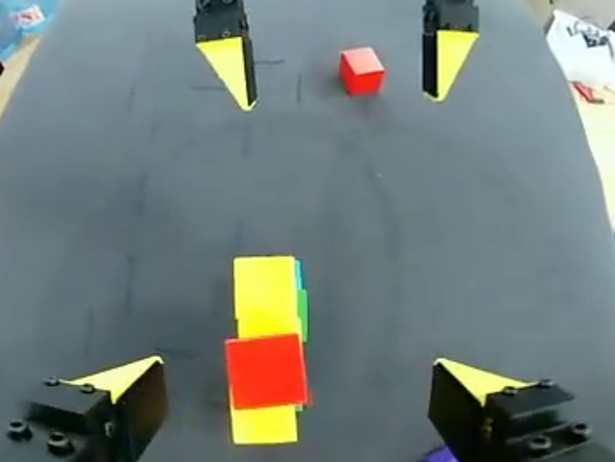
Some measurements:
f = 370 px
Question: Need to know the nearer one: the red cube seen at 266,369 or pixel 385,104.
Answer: That's the red cube seen at 266,369.

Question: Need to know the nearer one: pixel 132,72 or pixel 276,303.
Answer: That's pixel 276,303.

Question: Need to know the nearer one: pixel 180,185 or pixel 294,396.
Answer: That's pixel 294,396.

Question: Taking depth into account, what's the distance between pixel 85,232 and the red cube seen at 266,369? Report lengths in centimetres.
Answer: Close to 22.2 cm.

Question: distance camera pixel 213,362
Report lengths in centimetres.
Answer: 24.9 cm, roughly.

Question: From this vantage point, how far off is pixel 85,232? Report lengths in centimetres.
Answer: That's 27.2 cm.

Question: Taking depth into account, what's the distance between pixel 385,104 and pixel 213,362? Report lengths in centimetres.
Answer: I'd say 26.7 cm.

